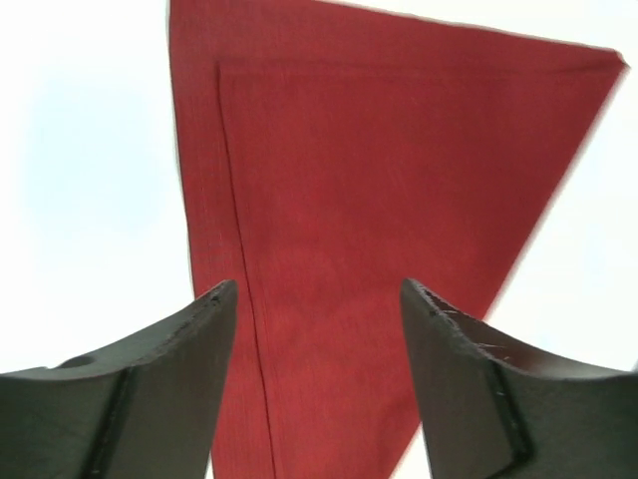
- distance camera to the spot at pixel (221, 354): 12.5 centimeters
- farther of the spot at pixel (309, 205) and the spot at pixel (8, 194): The spot at pixel (309, 205)
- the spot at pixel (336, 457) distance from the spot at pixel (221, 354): 24.3 centimeters
